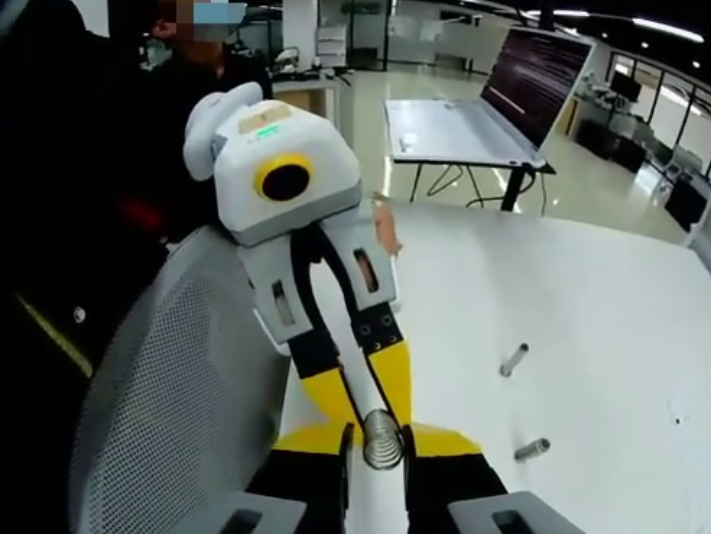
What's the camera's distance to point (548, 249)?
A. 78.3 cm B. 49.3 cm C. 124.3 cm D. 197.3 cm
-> B
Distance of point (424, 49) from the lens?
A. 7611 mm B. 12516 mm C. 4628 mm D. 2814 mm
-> C
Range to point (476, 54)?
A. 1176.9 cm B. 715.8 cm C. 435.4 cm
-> C
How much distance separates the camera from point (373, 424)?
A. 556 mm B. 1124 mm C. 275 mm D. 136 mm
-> D
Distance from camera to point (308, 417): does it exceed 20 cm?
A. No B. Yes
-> B
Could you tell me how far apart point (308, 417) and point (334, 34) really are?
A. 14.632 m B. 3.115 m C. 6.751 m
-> C
